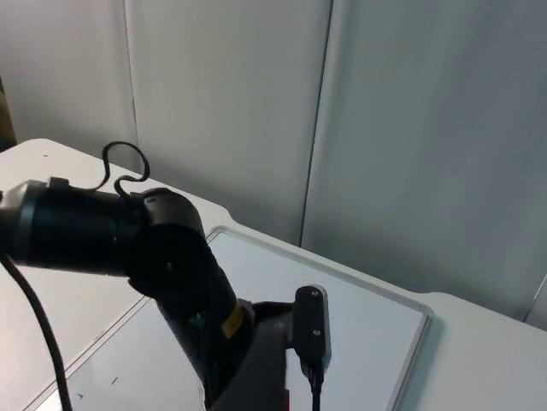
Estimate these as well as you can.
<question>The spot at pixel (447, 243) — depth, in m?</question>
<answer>Somewhere near 0.832 m.</answer>
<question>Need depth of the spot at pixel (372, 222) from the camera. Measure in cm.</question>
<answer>Estimated at 88.5 cm.</answer>
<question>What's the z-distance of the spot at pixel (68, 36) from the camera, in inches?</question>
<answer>The camera is 40.3 in from the spot at pixel (68, 36).</answer>
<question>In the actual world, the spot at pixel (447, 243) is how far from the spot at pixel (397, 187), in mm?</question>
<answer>Around 119 mm, point to point.</answer>
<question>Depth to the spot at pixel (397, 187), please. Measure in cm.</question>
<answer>Maybe 82.5 cm.</answer>
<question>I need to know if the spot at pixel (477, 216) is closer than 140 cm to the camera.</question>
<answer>yes</answer>
